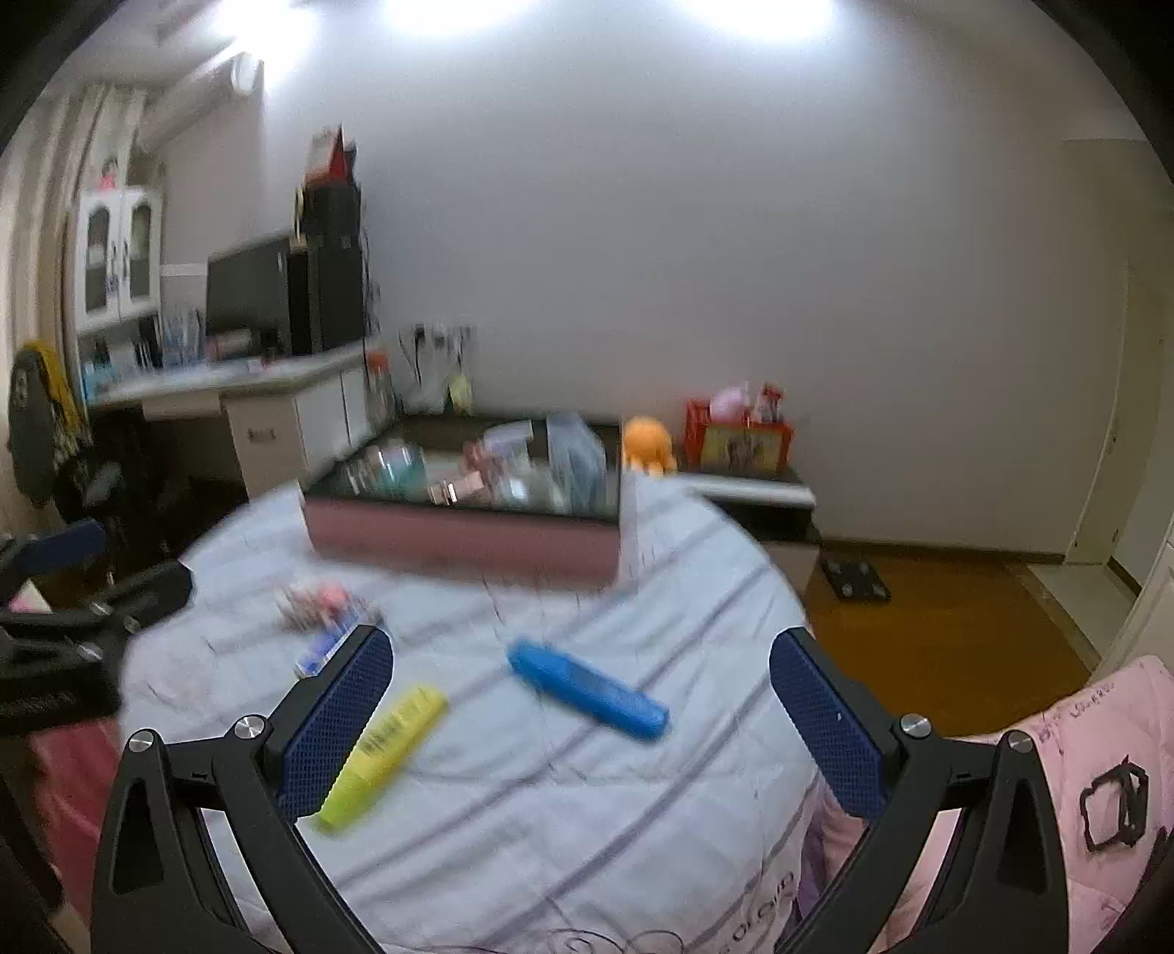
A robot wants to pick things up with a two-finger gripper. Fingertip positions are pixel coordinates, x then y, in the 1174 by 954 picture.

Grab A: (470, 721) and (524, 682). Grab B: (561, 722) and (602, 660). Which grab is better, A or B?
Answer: B

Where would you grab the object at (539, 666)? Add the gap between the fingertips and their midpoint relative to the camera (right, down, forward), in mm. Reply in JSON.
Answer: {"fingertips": [[562, 715], [605, 669]], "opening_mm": 44, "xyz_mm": [5, 108, 244]}

